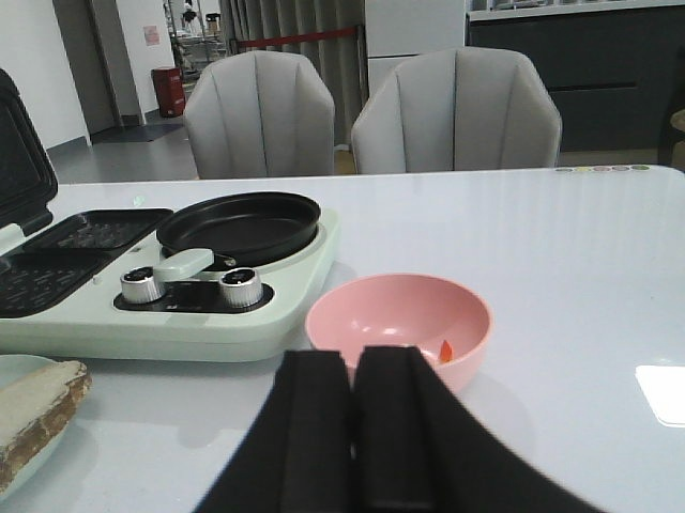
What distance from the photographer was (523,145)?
1194mm

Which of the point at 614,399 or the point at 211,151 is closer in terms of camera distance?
the point at 614,399

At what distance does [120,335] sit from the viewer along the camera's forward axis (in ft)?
1.335

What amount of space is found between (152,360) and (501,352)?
11.46 inches

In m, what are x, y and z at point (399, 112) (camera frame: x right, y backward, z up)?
(0.149, -1.305, 0.326)

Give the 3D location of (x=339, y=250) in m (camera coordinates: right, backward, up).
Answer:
(0.000, -0.633, -0.008)

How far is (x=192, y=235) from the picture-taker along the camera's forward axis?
0.560 metres

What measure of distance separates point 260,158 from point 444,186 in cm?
111.4

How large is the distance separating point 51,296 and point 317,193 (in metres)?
0.458

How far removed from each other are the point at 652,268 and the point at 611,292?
7.2cm

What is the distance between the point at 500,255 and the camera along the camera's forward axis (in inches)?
23.04

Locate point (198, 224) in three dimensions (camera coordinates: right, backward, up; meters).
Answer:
(-0.154, -0.576, 0.021)

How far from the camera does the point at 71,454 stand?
1.186 feet

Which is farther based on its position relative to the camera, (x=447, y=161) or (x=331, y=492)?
(x=447, y=161)

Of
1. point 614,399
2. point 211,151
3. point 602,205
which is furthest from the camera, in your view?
point 211,151

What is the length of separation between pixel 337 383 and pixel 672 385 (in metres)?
0.367

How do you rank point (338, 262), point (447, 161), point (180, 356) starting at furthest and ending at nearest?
1. point (447, 161)
2. point (338, 262)
3. point (180, 356)

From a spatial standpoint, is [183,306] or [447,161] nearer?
[183,306]

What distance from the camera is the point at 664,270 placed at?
0.524 meters

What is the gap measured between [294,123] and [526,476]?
5.784 ft

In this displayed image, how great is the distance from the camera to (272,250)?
475 mm

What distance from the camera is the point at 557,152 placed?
3.770ft

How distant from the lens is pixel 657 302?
1.550ft
